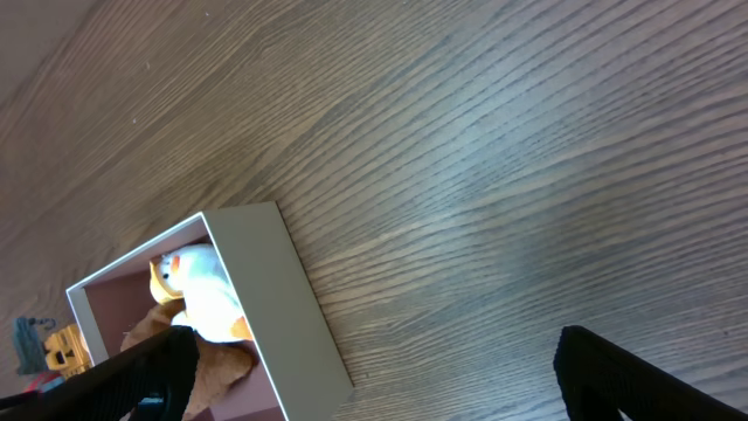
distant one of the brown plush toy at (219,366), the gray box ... the brown plush toy
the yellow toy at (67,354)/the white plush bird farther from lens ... the yellow toy
